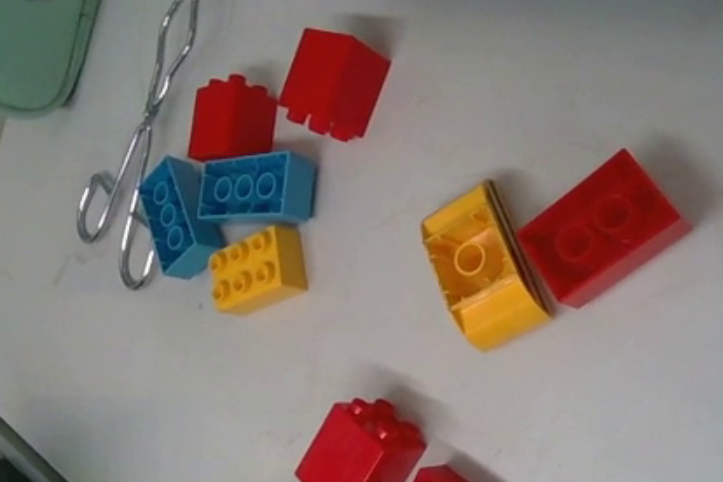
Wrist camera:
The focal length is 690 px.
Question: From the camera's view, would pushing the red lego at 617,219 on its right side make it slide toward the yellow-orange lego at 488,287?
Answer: yes

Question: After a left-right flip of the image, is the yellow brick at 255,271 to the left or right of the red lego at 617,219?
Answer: right

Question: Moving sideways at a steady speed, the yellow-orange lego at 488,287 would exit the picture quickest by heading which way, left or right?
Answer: right

